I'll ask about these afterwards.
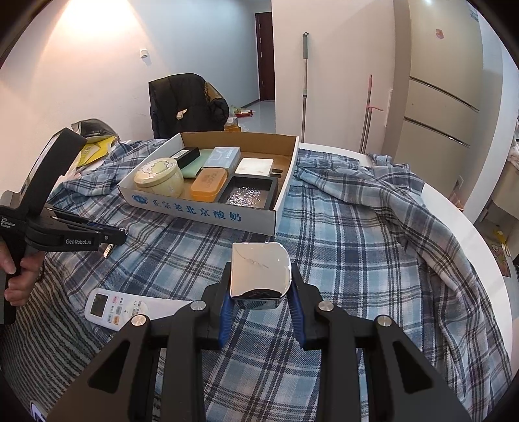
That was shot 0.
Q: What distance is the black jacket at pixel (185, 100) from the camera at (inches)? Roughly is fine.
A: Measured from the camera, the black jacket at pixel (185, 100) is 48 inches away.
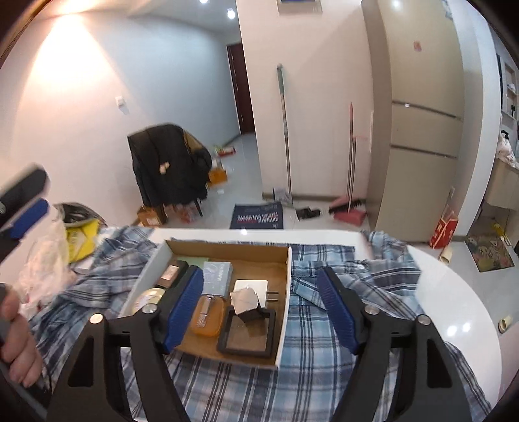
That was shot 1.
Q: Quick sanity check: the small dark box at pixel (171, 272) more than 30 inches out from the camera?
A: no
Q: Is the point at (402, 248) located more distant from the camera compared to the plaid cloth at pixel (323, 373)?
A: yes
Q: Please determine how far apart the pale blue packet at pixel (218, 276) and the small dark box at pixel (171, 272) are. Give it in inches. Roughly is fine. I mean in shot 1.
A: In the real scene, the pale blue packet at pixel (218, 276) and the small dark box at pixel (171, 272) are separated by 3 inches, point to point.
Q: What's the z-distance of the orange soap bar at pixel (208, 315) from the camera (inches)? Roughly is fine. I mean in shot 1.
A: The orange soap bar at pixel (208, 315) is at a depth of 10 inches.
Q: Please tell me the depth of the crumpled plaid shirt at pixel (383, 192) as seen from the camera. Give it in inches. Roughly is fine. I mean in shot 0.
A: The distance from the camera to the crumpled plaid shirt at pixel (383, 192) is 8 inches.
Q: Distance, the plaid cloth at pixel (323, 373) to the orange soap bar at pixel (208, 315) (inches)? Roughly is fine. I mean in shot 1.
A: The distance of the plaid cloth at pixel (323, 373) from the orange soap bar at pixel (208, 315) is about 7 inches.
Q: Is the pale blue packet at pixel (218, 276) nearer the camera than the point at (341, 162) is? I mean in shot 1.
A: yes
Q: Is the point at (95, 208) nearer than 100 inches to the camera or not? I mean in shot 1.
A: yes
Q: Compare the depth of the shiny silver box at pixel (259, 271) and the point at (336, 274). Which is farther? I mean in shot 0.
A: Between the point at (336, 274) and the shiny silver box at pixel (259, 271), the one that lies farther from the camera is the point at (336, 274).
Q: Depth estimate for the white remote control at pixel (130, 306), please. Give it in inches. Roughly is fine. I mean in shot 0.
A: The camera depth at the white remote control at pixel (130, 306) is 5 inches.
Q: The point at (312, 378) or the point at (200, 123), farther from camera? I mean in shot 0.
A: For the point at (312, 378) versus the point at (200, 123), the deeper object is the point at (200, 123).
